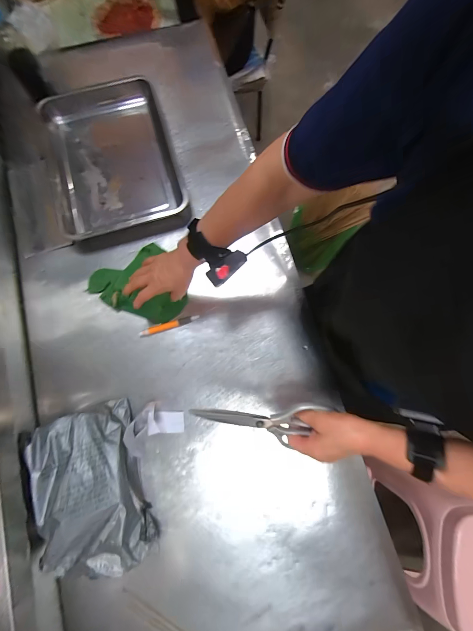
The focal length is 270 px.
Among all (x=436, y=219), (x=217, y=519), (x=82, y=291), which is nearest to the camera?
(x=436, y=219)

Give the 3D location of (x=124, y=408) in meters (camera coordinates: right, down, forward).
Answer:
(-0.220, 0.182, 0.534)

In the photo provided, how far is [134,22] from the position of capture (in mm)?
811

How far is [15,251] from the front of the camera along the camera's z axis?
634 mm

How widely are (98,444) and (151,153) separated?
0.657 m

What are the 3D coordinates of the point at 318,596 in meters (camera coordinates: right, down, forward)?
(0.144, 0.489, 0.473)

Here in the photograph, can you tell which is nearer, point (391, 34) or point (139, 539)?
point (391, 34)

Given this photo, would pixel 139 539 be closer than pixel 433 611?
Yes

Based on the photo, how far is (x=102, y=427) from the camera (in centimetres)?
49.8

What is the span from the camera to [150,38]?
2.537 feet

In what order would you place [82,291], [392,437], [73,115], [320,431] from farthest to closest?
1. [73,115]
2. [82,291]
3. [320,431]
4. [392,437]

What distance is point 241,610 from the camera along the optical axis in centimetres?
46.8

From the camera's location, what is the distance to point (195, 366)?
1.861 feet

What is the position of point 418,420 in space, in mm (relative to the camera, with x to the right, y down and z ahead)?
(224, 129, 335)

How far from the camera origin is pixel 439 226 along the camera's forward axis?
0.187 m

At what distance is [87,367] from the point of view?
0.543m

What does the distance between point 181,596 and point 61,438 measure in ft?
1.148

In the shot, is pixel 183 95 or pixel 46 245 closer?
pixel 46 245

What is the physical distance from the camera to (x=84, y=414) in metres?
0.512

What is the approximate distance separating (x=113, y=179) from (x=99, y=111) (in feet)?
0.627

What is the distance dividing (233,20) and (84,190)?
2.665 feet

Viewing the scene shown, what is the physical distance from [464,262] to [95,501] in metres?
0.575

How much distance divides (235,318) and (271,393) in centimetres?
17.3
